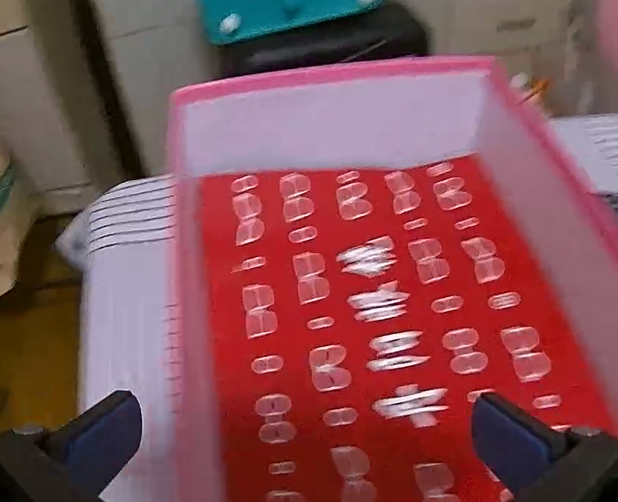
Operator: I'm checking: the spot at [58, 261] further than 90 inches from the camera? (yes/no)
Robot: No
Operator: what depth is the spot at [553, 126] at
Use inches.
Robot: 18.8 inches
Operator: Let me know whether the spot at [118, 434] is farther from the camera than 2 inches. (yes/no)
Robot: Yes
Operator: Would you say the spot at [9, 221] lies more than 30 inches from where the camera is? (yes/no)
Robot: Yes
